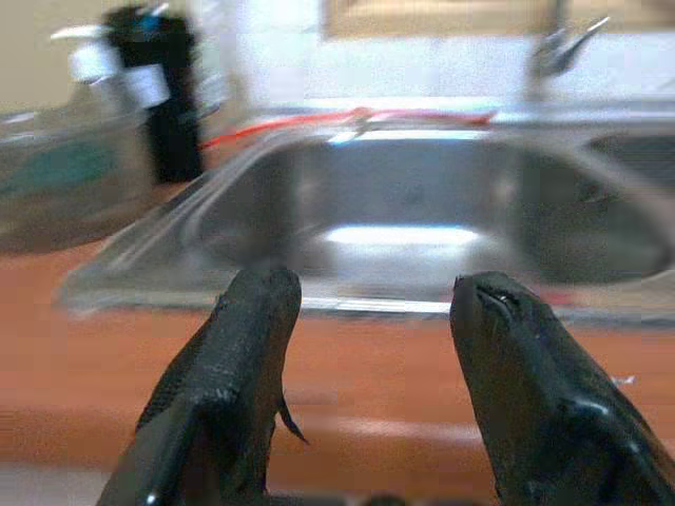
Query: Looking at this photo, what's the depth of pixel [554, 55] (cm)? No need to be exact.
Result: 60 cm
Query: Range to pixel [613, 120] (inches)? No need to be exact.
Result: 23 in
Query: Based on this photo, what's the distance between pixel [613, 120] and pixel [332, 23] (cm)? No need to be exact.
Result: 42 cm
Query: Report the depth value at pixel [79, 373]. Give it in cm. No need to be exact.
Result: 18 cm
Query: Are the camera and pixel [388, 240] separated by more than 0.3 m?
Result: Yes
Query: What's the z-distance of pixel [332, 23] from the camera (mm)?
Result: 626 mm
